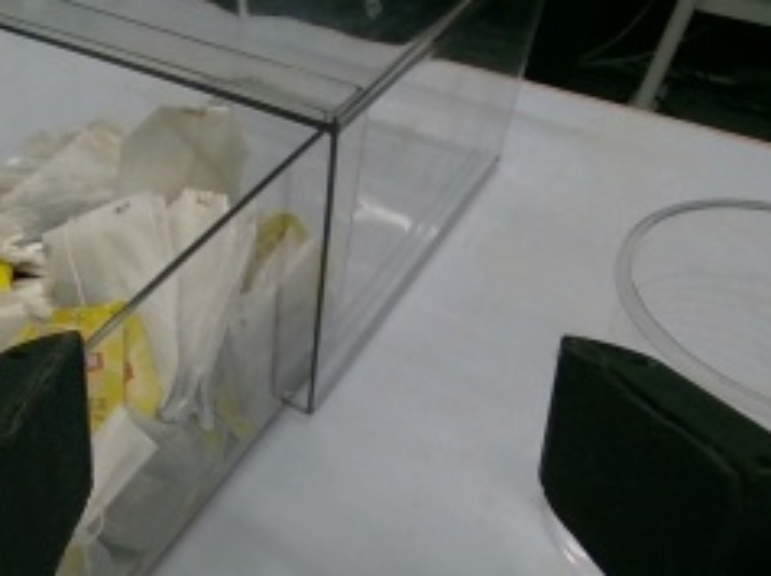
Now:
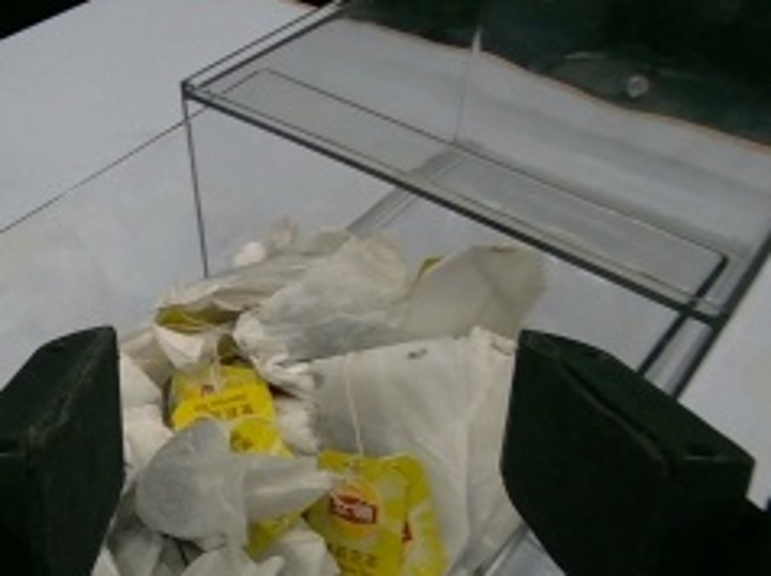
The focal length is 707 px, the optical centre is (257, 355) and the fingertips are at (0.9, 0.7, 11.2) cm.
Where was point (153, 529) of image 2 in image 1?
out of view
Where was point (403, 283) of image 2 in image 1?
[120, 156]
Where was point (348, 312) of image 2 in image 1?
[79, 193]
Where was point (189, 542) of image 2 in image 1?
out of view
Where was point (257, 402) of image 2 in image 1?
out of view
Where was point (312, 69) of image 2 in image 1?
out of view
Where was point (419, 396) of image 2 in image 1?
[129, 246]
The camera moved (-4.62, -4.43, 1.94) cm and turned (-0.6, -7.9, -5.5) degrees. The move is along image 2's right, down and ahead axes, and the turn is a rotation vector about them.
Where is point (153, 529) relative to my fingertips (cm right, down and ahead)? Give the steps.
In image 1: out of view, so can't triangulate
Depth by eye ≈ 16.7 cm
Right of the camera = (x - centre x) * depth / focal length = (153 - 257) * 16.7 / 707 = -2.5 cm
Down from the camera = (y - centre y) * depth / focal length = (529 - 355) * 16.7 / 707 = 4.1 cm
Offset = (right, down, depth) - fingertips = (-2.5, 4.1, 16.7) - (0.9, 0.7, 11.2) = (-3.4, 3.4, 5.5) cm
Between the fingers? no
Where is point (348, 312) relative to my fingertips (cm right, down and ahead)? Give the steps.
In image 1: (79, 193)
Lens distortion: small
Corrected for the turn = (79, 193) rotated by (0.6, 7.9, 5.5) degrees = (196, 178)
Parallax in x = 196 - 348 = -152 px
Pixels from centre = 196 - 257 = -61 px
Depth = (focal length * move right - pixels from centre * move ahead) / parallax = (707 * (-4.62) - (-61) * 1.94) / (-152) = (-3266.34 - (-118.34)) / (-152) = -3148 / (-152) = 20.7 cm
Right of the camera = (x - centre x) * depth / focal length = (348 - 257) * 20.7 / 707 = 2.7 cm
Down from the camera = (y - centre y) * depth / focal length = (312 - 355) * 20.7 / 707 = -1.3 cm
Offset = (right, down, depth) - fingertips = (2.7, -1.3, 20.7) - (0.9, 0.7, 11.2) = (1.8, -2.0, 9.5) cm
Between the fingers? no
